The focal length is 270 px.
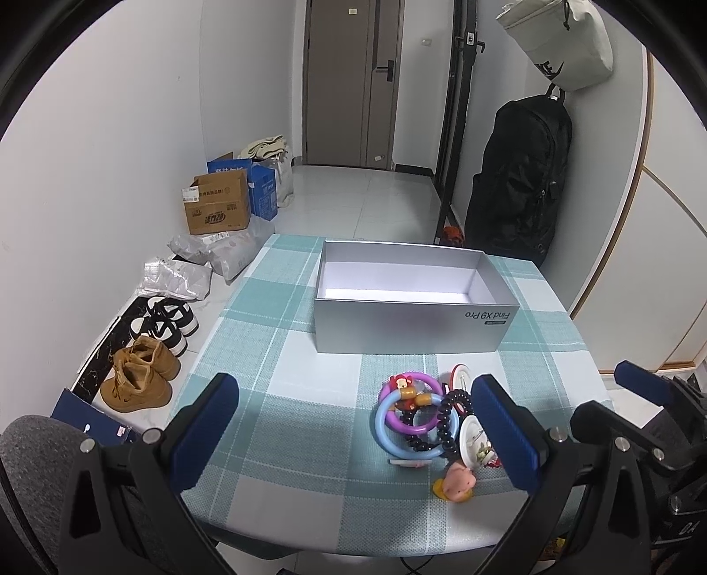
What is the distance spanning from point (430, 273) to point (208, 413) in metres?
0.275

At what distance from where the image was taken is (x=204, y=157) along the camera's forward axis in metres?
1.040

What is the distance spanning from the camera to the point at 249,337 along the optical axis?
0.253 metres

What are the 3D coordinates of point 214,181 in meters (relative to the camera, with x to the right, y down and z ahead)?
(-0.569, -0.490, 0.931)

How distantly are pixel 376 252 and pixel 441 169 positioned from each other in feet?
6.825

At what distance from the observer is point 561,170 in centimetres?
38.7

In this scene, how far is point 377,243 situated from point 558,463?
0.847 feet

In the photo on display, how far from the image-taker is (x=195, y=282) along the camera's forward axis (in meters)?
0.888

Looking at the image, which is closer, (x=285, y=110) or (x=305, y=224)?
(x=305, y=224)

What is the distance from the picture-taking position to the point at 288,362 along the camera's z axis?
0.773 ft

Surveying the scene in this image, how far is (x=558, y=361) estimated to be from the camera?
23.9cm

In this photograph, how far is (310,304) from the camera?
297mm

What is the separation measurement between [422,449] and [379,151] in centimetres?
254.6

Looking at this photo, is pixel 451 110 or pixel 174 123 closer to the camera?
pixel 174 123

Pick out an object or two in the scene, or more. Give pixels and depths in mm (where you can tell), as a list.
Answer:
- black backpack [522, 177]: 430 mm
- black bead bracelet [446, 420]
- table [283, 442]: 177 mm
- pink pig charm [460, 482]: 139 mm
- open silver box [411, 325]: 225 mm

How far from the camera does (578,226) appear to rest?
0.403 metres

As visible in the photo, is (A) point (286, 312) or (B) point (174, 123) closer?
(A) point (286, 312)

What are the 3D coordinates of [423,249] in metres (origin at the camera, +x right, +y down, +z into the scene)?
(0.076, -0.057, 0.287)
